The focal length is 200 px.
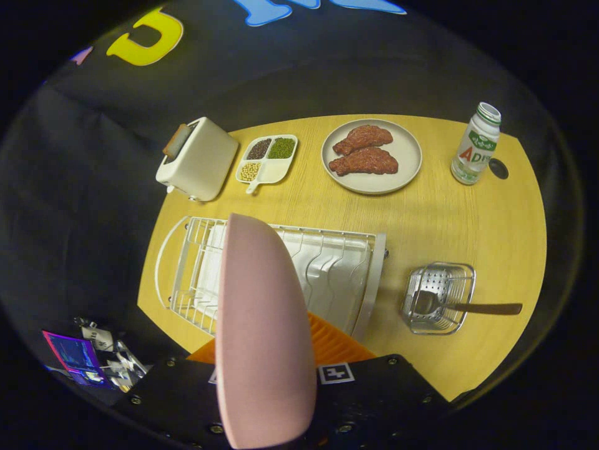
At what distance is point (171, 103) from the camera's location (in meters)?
0.483

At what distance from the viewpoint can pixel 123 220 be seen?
746mm

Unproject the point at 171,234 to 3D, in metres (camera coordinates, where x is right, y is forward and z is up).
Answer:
(-0.400, 0.551, -0.031)

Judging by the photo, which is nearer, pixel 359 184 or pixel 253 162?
pixel 359 184

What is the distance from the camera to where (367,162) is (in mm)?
367

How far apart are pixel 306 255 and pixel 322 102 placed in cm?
45.2

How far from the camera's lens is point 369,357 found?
0.075m

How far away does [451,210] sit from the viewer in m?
0.283

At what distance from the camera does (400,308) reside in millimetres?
262

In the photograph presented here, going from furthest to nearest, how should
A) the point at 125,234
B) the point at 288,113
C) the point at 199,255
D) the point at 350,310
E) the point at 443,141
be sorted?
the point at 125,234
the point at 288,113
the point at 199,255
the point at 443,141
the point at 350,310

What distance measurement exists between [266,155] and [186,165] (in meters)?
0.201

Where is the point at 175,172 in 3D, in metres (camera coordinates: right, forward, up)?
(-0.280, 0.393, 0.143)

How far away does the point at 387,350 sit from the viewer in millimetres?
238

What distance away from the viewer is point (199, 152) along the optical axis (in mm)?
435

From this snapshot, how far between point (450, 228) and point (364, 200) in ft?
0.553

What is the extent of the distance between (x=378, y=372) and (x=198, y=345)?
0.491 metres

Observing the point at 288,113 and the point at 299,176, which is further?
the point at 288,113

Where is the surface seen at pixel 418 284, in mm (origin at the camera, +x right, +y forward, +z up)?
(169, 242, -93)

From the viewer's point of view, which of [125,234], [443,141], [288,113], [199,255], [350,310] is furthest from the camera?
[125,234]

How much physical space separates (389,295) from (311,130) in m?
0.477

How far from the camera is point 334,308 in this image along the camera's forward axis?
0.300 meters

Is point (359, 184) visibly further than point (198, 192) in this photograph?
No

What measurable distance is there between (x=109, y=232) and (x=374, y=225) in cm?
111.2
